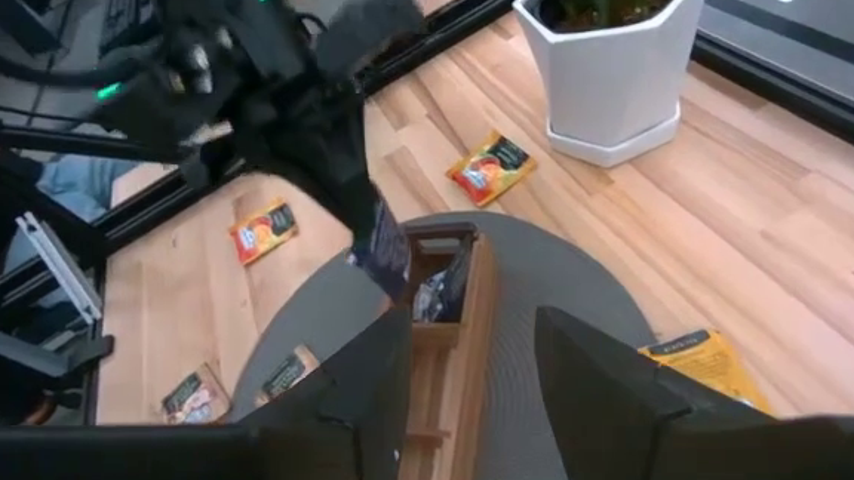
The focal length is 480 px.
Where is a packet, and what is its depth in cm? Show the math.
Pixel: (497, 166)
Endpoints: (464, 190), (517, 147)
Size in the image = √((517 − 464)² + (190 − 147)²) = 68 px
Physical size ≈ 7.3 cm
Depth = focal length × physical size / size in the image = 480 × 7.3 / 68 = 51.5 cm
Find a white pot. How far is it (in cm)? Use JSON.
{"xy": [611, 70], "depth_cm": 36.6}
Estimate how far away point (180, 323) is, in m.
0.532
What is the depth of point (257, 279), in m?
0.529
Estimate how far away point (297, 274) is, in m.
0.512
